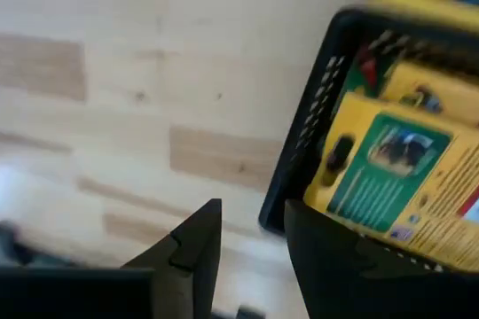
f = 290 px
Prompt: need to line the fingers up with the yellow-green crayon boxes at x=421, y=181, which way, left or right?
Response: Right.

Prompt: What depth would a depth sensor at the camera report for the yellow-green crayon boxes at x=421, y=181?
Response: 137 mm.

